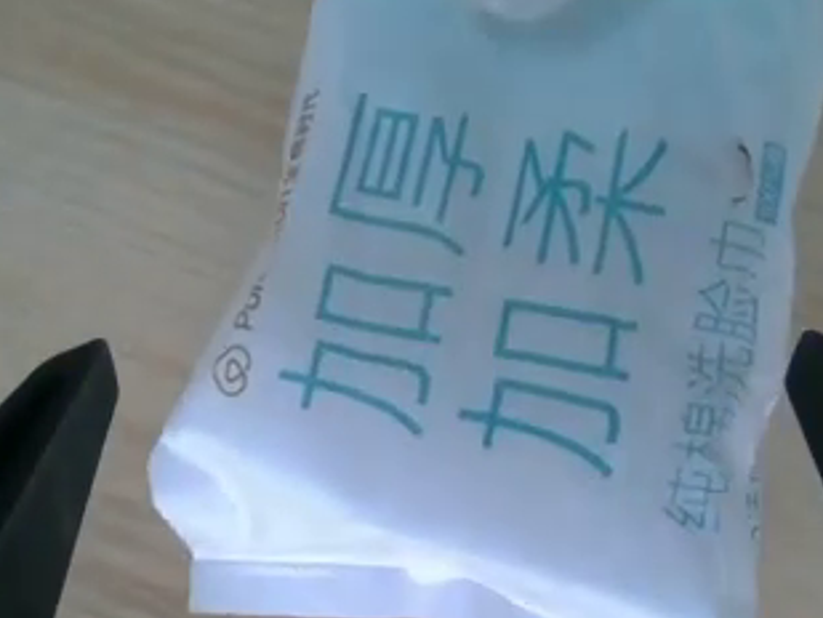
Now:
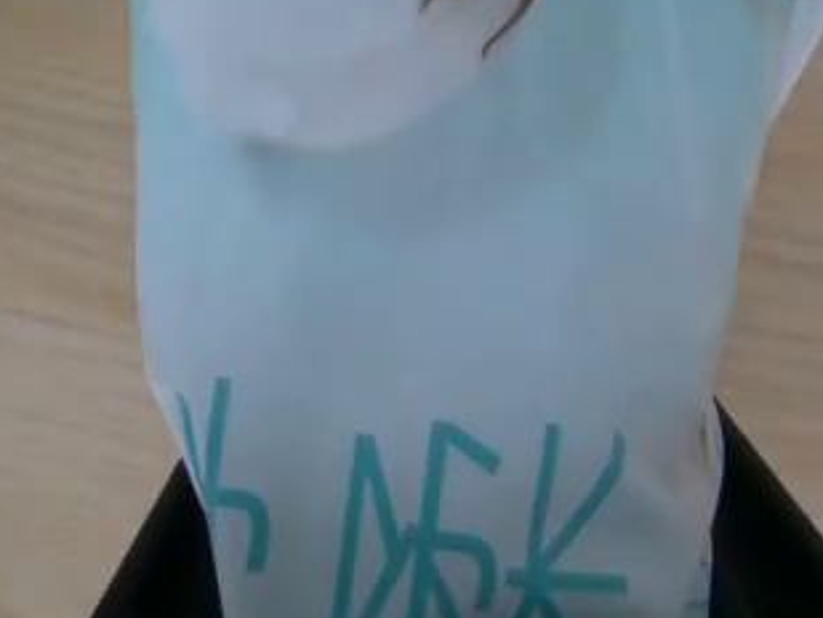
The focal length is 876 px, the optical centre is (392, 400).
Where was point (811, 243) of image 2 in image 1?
hidden
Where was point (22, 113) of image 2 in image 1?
out of view
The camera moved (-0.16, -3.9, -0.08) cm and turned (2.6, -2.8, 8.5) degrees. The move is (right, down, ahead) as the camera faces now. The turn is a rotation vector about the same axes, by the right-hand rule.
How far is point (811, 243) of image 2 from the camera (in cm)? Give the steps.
Same point in image 1: hidden, so can't triangulate
Depth by eye ≈ 21.8 cm
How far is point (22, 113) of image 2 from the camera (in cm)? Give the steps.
Same point in image 1: out of view, so can't triangulate
Depth by eye ≈ 27.2 cm
